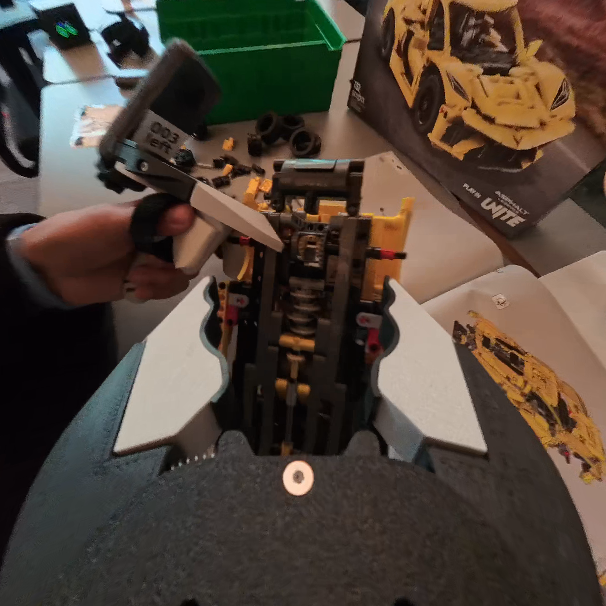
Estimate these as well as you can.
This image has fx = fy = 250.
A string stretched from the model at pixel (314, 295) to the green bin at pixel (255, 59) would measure 43.2 centimetres.
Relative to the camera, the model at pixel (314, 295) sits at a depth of 15.9 centimetres.
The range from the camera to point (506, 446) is 5.8 centimetres.
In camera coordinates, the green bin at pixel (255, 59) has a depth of 38.2 centimetres.
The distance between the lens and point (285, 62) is 39.6 centimetres.
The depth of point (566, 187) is 28.5 centimetres.
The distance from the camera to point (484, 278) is 30.6 centimetres.
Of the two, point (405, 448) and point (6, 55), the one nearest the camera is point (405, 448).
